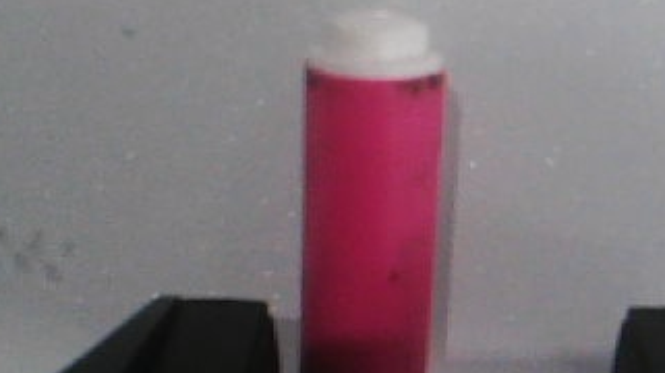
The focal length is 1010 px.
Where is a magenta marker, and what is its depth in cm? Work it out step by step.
Location: (378, 75)
Edge pixels: (302, 329), (429, 332)
Apparent size = √((429 − 302)² + (332 − 329)²) = 127 px
True size ≈ 1.5 cm
Depth = focal length × true size ÷ apparent size = 1010 × 1.5 ÷ 127 = 11.9 cm
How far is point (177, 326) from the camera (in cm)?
10.7
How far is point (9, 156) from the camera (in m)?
0.123
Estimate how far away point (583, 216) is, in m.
0.119
